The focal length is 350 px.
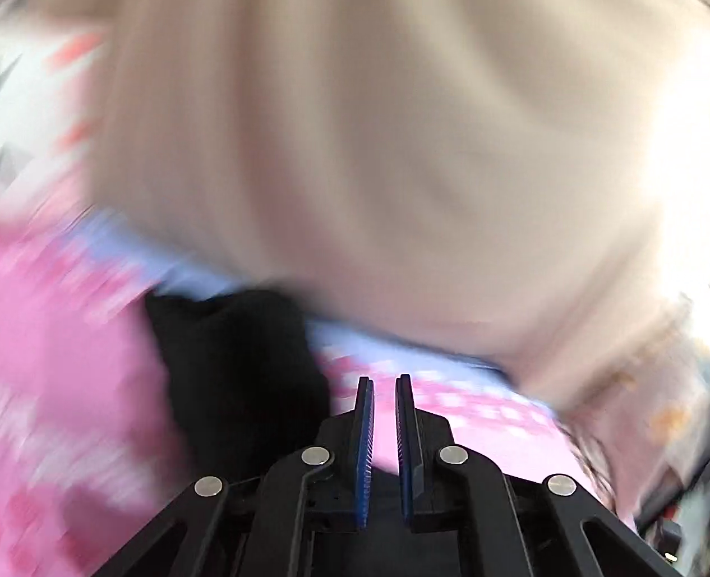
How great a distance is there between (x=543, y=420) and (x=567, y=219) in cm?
51.2

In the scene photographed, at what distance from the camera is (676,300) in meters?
0.65

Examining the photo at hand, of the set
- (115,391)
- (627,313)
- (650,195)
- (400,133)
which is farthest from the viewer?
(627,313)

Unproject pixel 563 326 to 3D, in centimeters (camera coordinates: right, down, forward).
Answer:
(47.0, 8.2, 68.0)

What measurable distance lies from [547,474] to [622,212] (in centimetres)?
54.6

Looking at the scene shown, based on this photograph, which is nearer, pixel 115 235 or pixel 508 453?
pixel 115 235

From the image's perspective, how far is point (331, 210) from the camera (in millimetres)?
496

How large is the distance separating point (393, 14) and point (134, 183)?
1.570 feet

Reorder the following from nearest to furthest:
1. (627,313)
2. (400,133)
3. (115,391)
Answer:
(115,391) → (400,133) → (627,313)

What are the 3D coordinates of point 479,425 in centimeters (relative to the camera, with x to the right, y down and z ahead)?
(23.6, 26.3, 59.9)

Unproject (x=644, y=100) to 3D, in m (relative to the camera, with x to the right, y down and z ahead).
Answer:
(0.465, -0.324, 0.358)

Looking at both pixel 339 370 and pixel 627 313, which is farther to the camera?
pixel 627 313

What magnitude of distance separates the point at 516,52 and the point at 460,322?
48.5cm

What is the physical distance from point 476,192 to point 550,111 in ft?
0.57

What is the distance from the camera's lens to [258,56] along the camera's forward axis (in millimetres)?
374

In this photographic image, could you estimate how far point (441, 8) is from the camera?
31.0 centimetres

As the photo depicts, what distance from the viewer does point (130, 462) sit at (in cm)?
23.9

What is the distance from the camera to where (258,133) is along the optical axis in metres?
0.44

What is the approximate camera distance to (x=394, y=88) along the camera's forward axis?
15.24 inches

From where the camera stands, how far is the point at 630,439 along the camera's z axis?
1.975 ft

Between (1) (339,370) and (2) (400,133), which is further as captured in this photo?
(1) (339,370)

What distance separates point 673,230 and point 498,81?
1.957ft

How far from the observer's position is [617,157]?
0.44 metres
